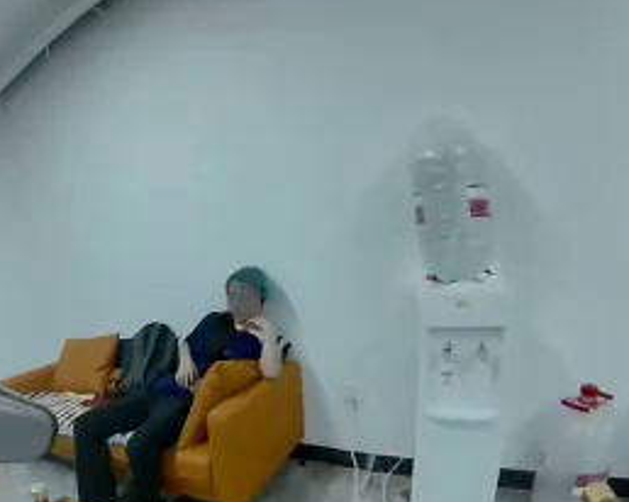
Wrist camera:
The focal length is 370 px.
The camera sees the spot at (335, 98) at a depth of 1.610 m.
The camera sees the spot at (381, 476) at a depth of 1.491 m.
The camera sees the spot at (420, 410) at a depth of 1.204 m.
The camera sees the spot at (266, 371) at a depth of 1.395 m.
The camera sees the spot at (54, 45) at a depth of 2.219 m.
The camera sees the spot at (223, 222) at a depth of 1.773 m.
